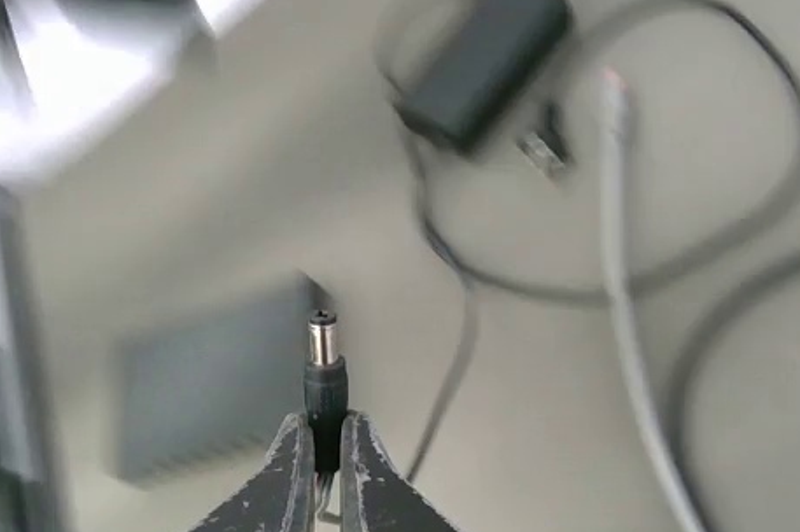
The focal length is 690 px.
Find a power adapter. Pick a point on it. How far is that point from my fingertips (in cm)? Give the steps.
Where the fingertips would meet: pixel (331, 429), depth ≈ 14.9 cm
Power adapter: pixel (513, 25), depth ≈ 40.4 cm
Ahead = object depth - fingertip depth = 40.4 - 14.9 = 25.5 cm
Right of the fingertips ≈ 10.2 cm
Down from the fingertips ≈ -20.5 cm
Straight-line distance = √(ahead² + right² + down²) = √(25.5² + 10.2² + (-20.5)²) = 34.3 cm
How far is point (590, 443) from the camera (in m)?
0.340
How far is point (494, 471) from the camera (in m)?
0.358
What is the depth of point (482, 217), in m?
0.412
